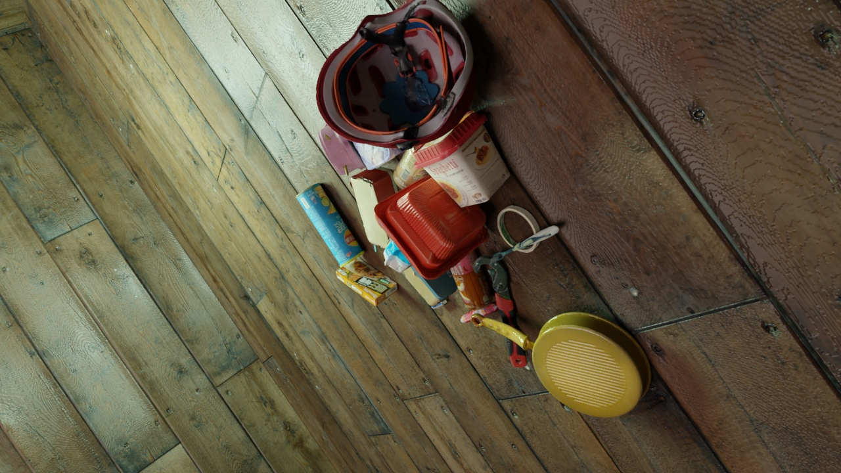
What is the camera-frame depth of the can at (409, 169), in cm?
111.6
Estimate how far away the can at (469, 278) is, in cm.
117.3
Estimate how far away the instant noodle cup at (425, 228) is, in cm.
103.9
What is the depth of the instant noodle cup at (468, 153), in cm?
98.3
